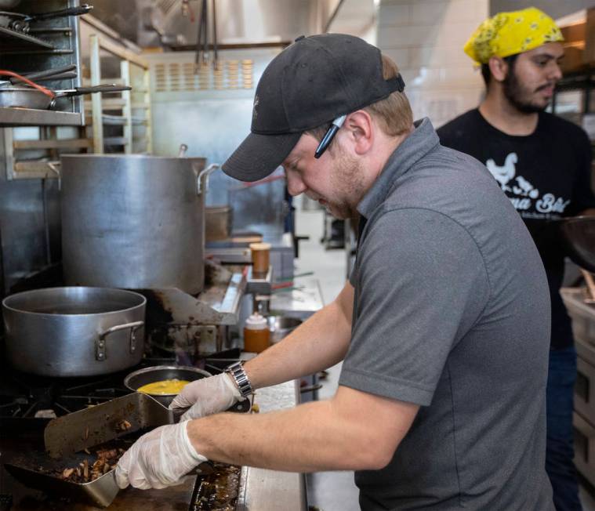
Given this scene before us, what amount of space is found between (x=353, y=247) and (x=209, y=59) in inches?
91.5

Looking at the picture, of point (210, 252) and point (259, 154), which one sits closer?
point (259, 154)

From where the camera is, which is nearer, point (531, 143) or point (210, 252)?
point (531, 143)

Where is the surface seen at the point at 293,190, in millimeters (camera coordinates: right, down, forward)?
(-8, -129, 1216)

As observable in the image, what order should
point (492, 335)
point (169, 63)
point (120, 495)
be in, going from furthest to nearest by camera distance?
point (169, 63)
point (120, 495)
point (492, 335)

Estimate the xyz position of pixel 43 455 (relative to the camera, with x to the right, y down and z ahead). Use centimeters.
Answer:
(-53, 42, 129)

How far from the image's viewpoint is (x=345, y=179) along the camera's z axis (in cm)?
113

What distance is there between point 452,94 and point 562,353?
2.09 metres

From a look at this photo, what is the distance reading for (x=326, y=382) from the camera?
4238 millimetres

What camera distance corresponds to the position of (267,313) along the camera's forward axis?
2891 mm

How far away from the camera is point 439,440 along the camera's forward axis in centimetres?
107

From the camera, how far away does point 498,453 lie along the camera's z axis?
107 centimetres

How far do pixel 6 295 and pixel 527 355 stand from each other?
5.61 ft

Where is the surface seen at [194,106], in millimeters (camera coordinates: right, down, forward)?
(-665, -966, 4004)

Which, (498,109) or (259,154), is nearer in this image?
(259,154)

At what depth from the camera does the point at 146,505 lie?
1.18m

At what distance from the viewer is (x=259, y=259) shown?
9.98ft

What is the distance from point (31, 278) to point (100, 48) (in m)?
1.24

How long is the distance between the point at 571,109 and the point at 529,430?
3.42 m

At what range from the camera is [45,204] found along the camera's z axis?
95.3 inches

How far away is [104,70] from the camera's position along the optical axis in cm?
317

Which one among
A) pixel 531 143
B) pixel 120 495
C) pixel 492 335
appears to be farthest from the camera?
pixel 531 143

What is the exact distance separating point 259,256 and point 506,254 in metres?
2.10
